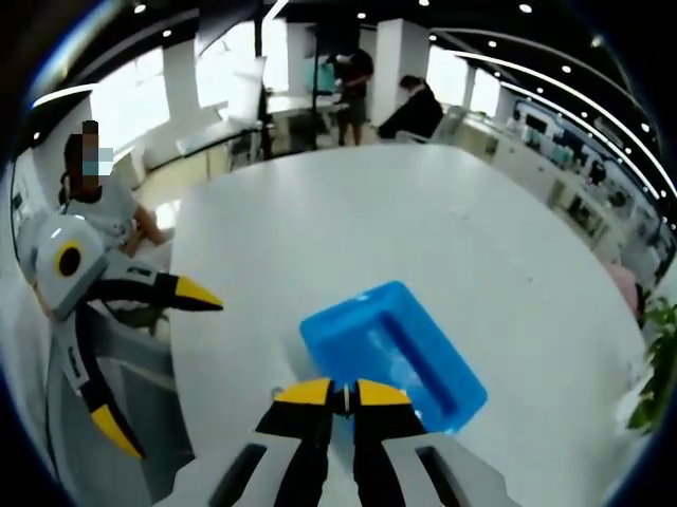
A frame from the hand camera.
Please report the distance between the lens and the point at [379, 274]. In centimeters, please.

32.5 centimeters.

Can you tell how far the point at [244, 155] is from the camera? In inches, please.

69.8 inches.

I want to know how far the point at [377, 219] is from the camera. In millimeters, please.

414 millimeters.

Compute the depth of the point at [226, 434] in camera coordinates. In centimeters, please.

16.9 centimeters.

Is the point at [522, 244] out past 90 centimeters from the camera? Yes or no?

No.

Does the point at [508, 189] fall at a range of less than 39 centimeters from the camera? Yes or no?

No.

